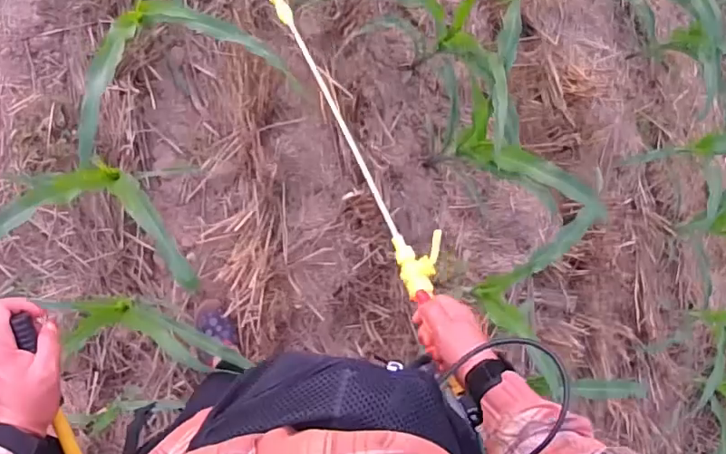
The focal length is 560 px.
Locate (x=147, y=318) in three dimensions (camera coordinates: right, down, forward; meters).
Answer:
(-0.396, 0.179, 0.978)

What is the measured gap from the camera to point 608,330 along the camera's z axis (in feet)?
4.614

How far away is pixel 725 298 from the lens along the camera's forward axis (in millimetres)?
1641

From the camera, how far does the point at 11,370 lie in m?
0.371

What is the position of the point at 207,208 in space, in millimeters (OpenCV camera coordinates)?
(-349, -40, 1220)

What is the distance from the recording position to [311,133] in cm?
130.3

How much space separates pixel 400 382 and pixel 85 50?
1.096 metres

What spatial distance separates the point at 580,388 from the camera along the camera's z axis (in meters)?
1.031

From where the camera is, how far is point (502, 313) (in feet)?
3.519

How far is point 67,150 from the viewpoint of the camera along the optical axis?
3.385ft

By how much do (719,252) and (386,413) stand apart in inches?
66.76

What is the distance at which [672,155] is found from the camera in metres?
1.488

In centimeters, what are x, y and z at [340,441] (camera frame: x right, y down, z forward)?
(-1.1, 13.7, 33.8)

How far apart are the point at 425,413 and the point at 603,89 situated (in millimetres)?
1178

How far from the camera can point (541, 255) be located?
108.9cm
